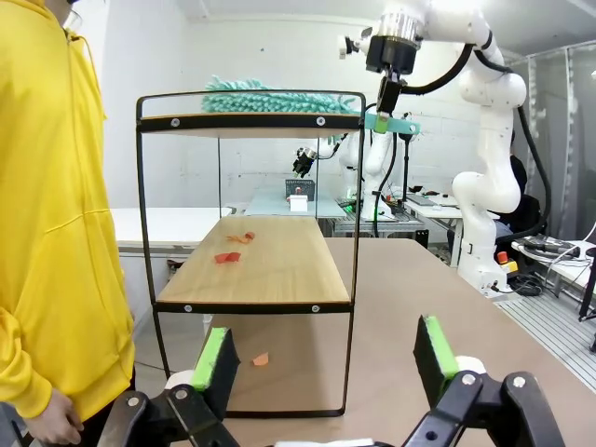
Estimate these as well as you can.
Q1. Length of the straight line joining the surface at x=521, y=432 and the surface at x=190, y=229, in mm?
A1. It comes to 1226 millimeters.

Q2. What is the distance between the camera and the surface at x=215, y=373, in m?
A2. It's roughly 0.115 meters from the lens.

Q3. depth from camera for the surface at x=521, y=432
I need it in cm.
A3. It's 7.5 centimeters away.

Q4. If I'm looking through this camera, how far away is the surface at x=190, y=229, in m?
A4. 1.194 meters or so.

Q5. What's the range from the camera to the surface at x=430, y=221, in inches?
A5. It's 80.6 inches away.

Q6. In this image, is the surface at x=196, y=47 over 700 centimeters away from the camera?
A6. No

